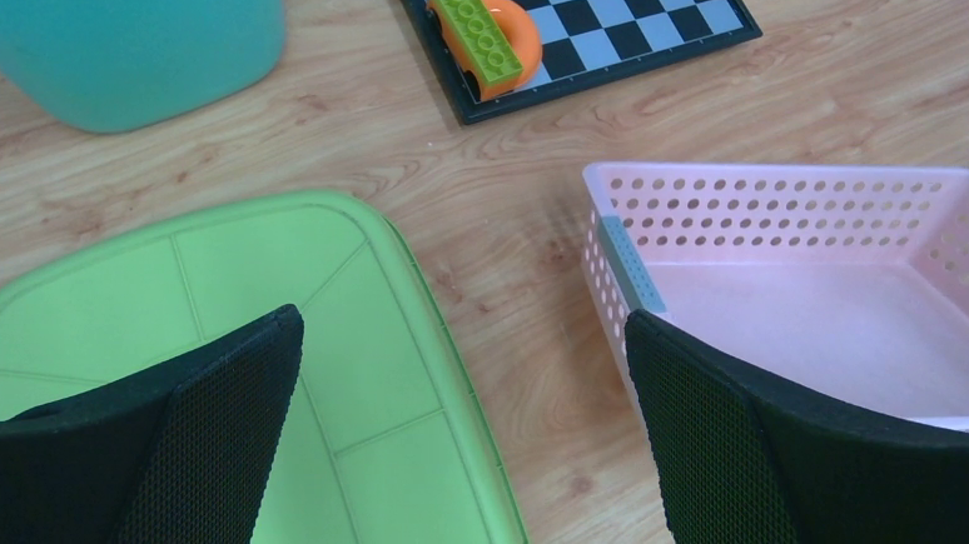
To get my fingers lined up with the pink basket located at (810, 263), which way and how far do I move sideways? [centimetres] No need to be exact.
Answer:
That's 26 cm to the right.
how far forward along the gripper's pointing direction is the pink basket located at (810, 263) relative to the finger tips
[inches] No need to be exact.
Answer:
The pink basket located at (810, 263) is 7 in ahead.
